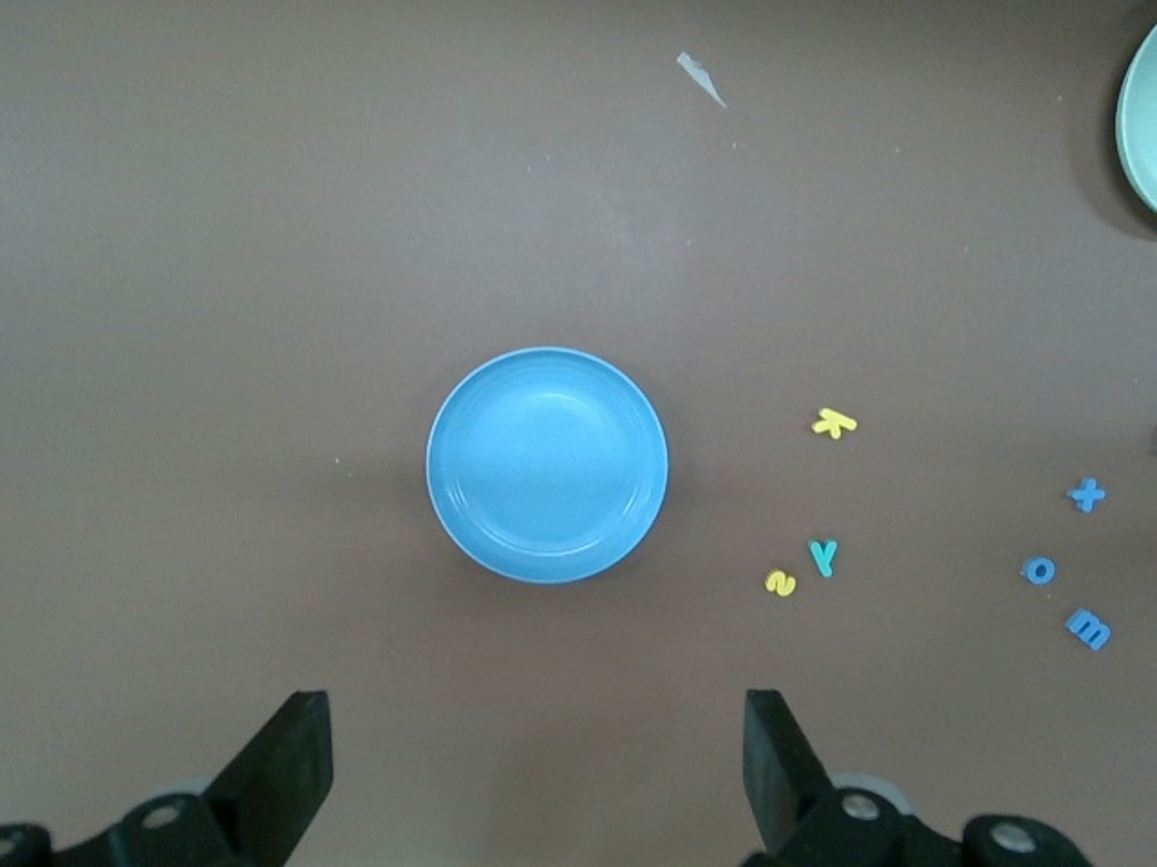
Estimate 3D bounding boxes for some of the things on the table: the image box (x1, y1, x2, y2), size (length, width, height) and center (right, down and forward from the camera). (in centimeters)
- blue plate: [427, 347, 667, 583], [19.3, 19.1, 2.0], [-2.6, 2.7, 59.0] cm

